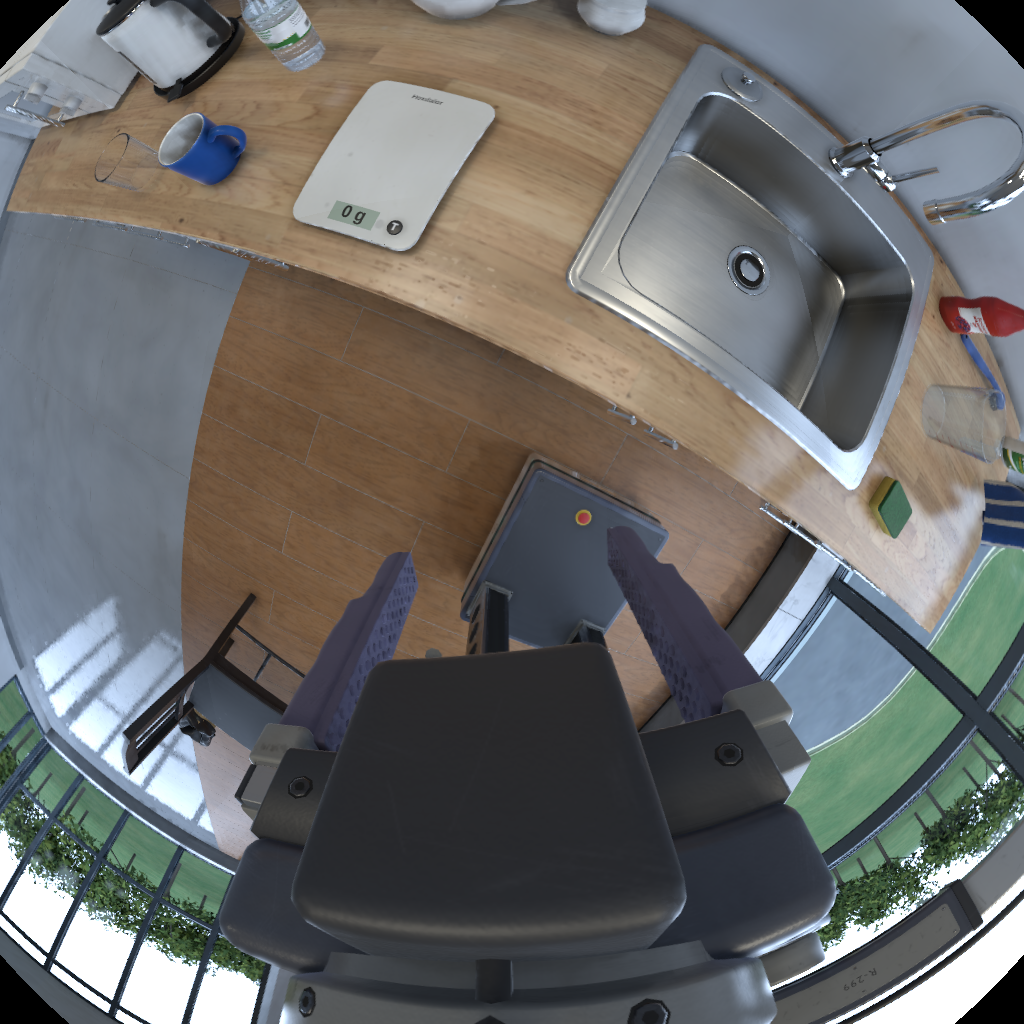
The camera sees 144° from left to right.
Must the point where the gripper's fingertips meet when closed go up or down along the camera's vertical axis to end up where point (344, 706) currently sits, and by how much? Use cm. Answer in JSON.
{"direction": "down", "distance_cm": 2.8}

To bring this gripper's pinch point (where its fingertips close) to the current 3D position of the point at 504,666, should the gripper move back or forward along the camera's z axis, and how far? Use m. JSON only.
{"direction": "back", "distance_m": 0.122}

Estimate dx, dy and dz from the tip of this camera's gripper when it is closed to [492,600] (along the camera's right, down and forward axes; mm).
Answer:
(-56, 239, 1004)

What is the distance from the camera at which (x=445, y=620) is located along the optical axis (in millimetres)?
1596

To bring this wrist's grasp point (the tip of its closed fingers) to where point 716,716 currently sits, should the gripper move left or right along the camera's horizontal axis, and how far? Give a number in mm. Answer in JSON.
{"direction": "right", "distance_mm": 34}

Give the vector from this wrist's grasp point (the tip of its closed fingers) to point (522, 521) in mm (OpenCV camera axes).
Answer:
(31, 8, 1013)

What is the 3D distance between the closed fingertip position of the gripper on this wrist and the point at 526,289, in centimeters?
34.7

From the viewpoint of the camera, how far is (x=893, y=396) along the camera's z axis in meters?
0.425

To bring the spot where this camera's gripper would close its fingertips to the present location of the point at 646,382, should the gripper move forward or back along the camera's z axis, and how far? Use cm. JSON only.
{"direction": "forward", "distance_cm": 26.4}

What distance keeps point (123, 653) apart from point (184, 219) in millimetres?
2907

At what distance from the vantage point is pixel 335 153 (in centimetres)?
31.1

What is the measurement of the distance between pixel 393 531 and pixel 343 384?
563mm

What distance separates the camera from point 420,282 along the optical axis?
391mm

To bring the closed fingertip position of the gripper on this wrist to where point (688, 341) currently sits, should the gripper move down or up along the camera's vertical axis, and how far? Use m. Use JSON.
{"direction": "up", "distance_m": 0.216}

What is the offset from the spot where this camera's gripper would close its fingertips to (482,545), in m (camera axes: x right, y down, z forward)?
(-0.107, 0.103, 1.320)

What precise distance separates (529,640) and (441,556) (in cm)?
45.3

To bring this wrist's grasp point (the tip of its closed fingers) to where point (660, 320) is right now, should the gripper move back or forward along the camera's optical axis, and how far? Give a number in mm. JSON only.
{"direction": "forward", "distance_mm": 238}

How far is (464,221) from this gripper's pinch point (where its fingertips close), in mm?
396

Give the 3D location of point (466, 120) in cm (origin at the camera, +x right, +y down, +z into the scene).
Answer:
(-5.1, -44.0, 30.6)

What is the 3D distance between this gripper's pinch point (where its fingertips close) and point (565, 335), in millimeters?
330
